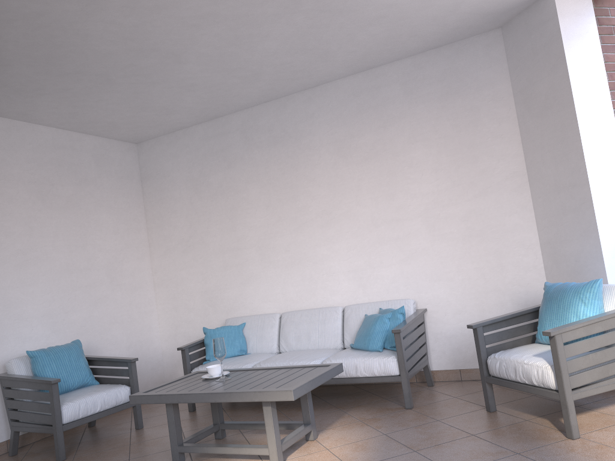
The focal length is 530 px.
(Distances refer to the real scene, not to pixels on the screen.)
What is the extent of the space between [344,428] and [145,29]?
3.07 meters

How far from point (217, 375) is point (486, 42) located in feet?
11.4

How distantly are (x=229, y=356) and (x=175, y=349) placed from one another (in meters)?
1.22

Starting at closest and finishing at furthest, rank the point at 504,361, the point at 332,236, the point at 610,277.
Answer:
the point at 504,361
the point at 610,277
the point at 332,236

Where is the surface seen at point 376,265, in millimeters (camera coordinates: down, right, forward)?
(326, 638, 4940)

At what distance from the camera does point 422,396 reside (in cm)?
427

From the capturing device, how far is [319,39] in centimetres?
418

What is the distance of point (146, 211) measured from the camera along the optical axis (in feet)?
20.4

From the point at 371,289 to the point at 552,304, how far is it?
1.79 metres

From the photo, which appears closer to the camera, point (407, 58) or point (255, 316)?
point (407, 58)

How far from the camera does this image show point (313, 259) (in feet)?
17.2

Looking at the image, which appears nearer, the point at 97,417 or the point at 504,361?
the point at 504,361

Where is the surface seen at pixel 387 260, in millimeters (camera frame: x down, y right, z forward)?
(278, 736, 4890)

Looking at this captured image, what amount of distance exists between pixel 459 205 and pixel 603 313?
1686 mm

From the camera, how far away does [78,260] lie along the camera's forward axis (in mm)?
5316

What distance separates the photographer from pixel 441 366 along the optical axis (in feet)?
15.3

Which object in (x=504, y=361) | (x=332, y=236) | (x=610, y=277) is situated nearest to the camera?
(x=504, y=361)

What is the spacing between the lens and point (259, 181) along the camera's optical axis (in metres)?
5.52

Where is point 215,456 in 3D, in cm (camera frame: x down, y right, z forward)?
(149, -61, 352)

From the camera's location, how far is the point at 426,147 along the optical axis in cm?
473

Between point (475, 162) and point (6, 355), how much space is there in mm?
4307

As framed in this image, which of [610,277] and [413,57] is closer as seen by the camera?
[610,277]

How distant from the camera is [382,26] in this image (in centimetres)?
411
